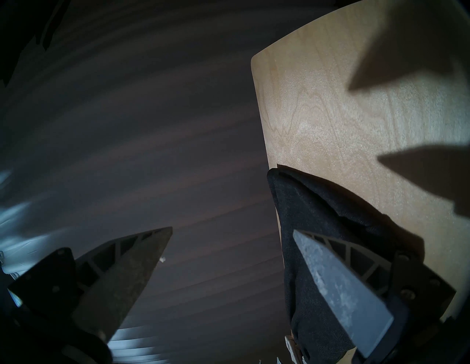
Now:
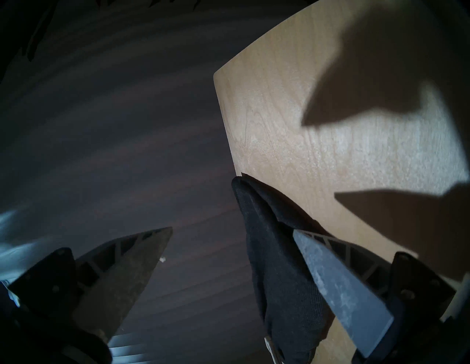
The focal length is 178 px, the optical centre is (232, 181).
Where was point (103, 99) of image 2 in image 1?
[123, 89]
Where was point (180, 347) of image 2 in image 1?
[190, 342]
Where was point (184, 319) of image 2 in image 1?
[196, 313]
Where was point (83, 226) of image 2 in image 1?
[100, 218]
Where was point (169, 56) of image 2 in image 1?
[191, 45]
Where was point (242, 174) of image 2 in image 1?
[279, 166]
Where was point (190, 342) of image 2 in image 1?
[201, 336]
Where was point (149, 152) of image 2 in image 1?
[169, 144]
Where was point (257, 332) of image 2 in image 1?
[267, 329]
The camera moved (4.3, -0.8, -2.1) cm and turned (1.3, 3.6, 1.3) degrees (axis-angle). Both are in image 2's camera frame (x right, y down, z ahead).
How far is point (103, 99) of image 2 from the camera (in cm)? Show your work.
Match in image 1: (123, 89)
Lens distortion: too large to triangulate
Depth by eye: about 65.5 cm
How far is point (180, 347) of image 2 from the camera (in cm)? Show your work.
Match in image 1: (190, 342)
Lens distortion: too large to triangulate
Depth by eye: about 141.8 cm
